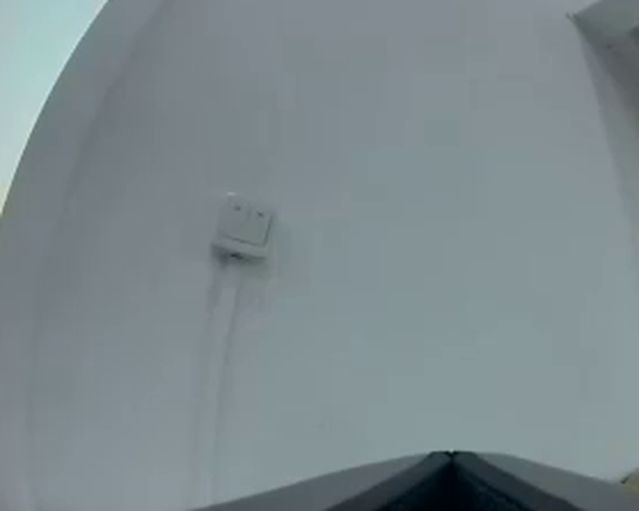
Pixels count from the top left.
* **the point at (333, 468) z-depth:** 0.539 m
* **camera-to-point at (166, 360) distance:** 0.519 m
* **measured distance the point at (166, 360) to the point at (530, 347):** 0.736 m
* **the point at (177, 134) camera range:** 0.572 m
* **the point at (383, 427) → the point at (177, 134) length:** 0.601 m
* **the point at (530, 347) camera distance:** 0.681 m
